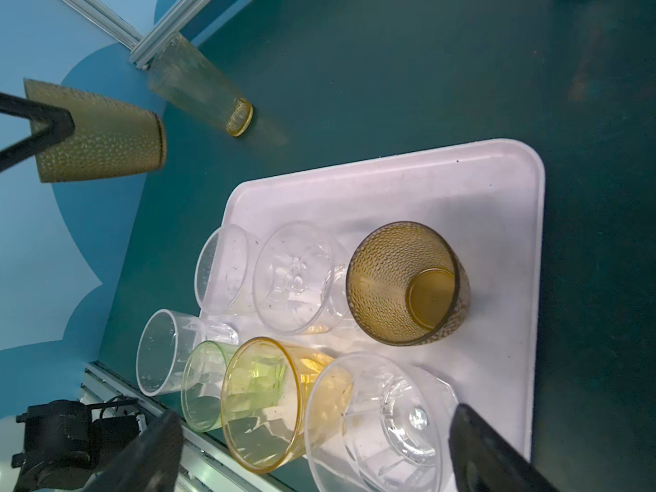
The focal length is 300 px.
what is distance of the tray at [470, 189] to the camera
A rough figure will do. 254mm
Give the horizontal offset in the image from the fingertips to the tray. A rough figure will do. right by 137mm
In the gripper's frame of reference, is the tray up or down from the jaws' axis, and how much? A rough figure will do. up by 15mm
